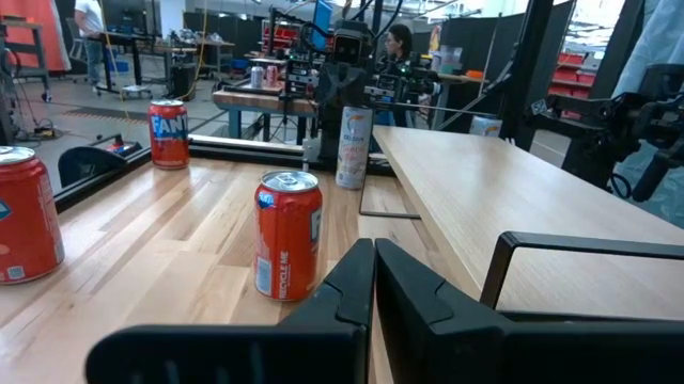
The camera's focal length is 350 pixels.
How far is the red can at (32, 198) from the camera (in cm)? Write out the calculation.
Real span ≈ 12.5 cm
Endpoints: (32, 150), (32, 278)
Span in the image = 278 − 150 = 128 px
Distance from the camera = focal length × real span ÷ span in the image = 350 × 12.5 ÷ 128 = 34.2 cm
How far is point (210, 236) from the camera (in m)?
0.456
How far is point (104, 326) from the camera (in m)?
0.299
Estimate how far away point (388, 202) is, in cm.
62.8
